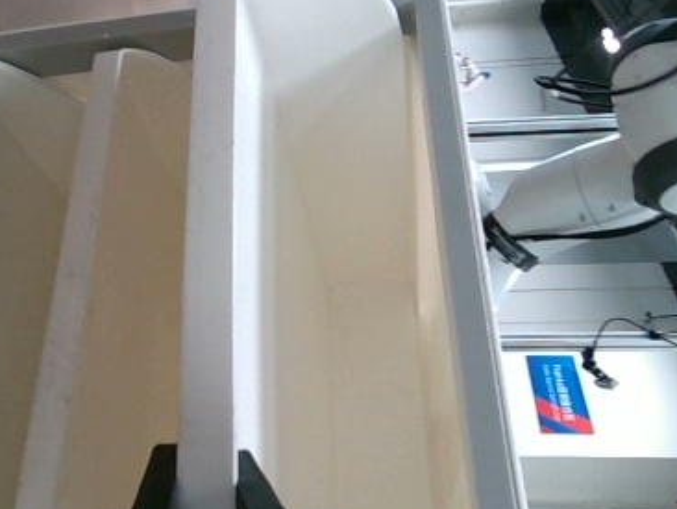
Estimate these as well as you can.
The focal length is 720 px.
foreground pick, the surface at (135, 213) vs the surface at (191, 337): the surface at (191, 337)
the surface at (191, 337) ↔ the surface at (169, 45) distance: 17.3 centimetres
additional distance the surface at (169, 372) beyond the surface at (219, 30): 6.1 centimetres
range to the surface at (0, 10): 46.6 centimetres
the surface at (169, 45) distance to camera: 28.8 centimetres
